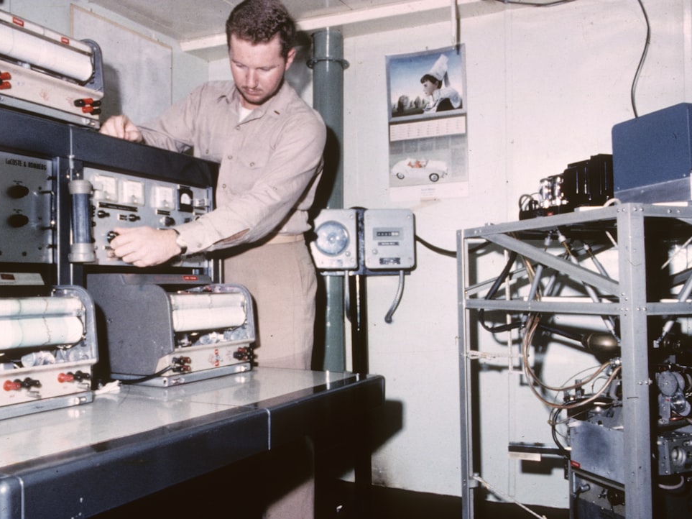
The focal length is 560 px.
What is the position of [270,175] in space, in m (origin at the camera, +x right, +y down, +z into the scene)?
(-0.26, -0.29, 1.94)

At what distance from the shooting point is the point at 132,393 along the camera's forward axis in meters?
1.46

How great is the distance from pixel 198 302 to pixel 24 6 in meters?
1.69

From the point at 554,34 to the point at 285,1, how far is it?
1.40 m

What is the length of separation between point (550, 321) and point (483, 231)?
858 mm

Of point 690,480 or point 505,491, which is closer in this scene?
point 690,480

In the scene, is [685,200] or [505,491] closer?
[685,200]

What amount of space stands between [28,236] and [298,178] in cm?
88

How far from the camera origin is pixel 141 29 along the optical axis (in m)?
3.06

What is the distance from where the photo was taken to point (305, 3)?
2866 millimetres

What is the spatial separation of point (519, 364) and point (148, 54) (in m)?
2.63

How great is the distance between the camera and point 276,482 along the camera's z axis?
79.5 inches

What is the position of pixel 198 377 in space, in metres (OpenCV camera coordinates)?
(-0.43, 0.34, 1.63)

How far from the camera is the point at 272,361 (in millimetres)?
2160

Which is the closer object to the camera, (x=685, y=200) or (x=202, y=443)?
(x=202, y=443)

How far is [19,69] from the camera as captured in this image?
155 centimetres

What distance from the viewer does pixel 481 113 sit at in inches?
120

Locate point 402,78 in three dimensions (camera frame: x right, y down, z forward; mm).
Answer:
(316, -1021, 3183)

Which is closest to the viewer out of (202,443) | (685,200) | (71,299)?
(202,443)

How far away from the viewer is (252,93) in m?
2.09

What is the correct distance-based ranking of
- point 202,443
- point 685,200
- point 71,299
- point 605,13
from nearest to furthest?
point 202,443
point 71,299
point 685,200
point 605,13

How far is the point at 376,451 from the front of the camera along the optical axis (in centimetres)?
319

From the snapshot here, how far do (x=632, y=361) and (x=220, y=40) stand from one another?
108 inches
